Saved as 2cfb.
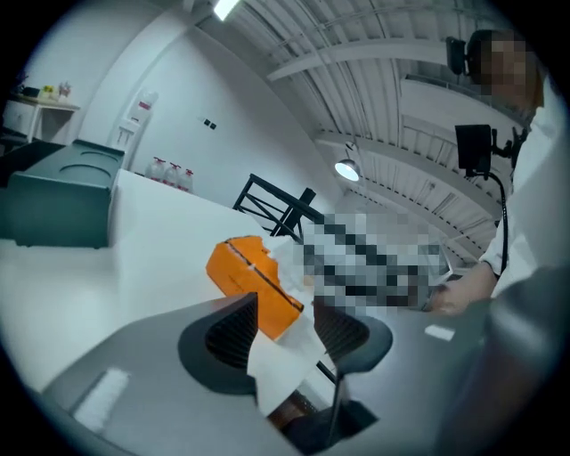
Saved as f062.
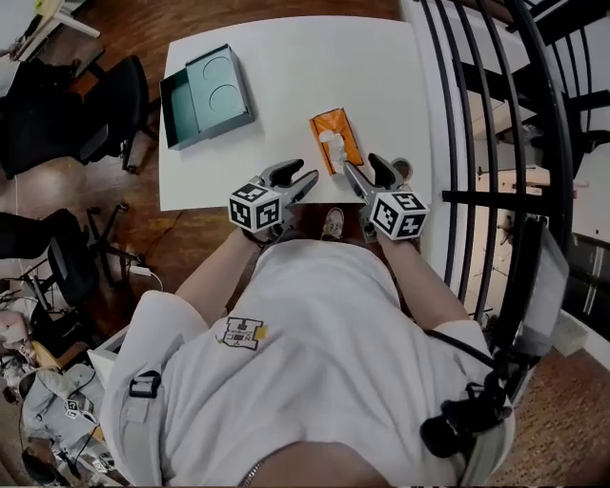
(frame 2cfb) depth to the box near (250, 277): 0.6ft
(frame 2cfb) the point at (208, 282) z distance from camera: 0.6ft
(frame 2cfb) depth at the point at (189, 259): 0.7ft
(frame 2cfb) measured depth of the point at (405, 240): 11.2ft
